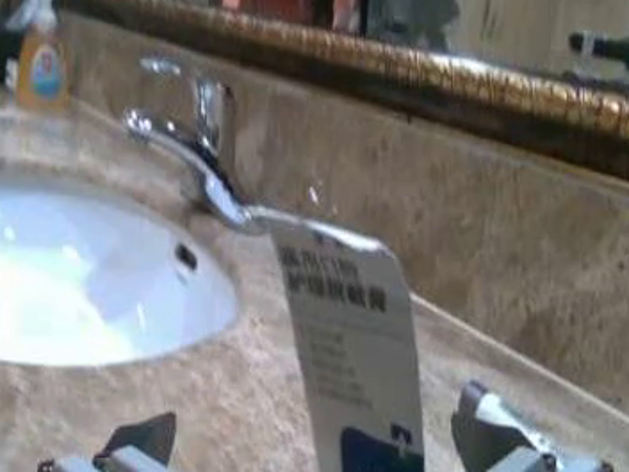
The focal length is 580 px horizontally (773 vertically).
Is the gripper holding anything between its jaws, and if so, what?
It looks like a printed packet.
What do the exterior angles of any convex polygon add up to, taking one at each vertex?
They add up to 360 degrees.
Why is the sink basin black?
It isn't black; it's white.
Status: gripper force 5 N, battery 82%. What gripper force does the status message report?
5 N
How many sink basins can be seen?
There is one sink basin.
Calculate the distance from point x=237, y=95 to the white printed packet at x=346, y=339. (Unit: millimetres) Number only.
604
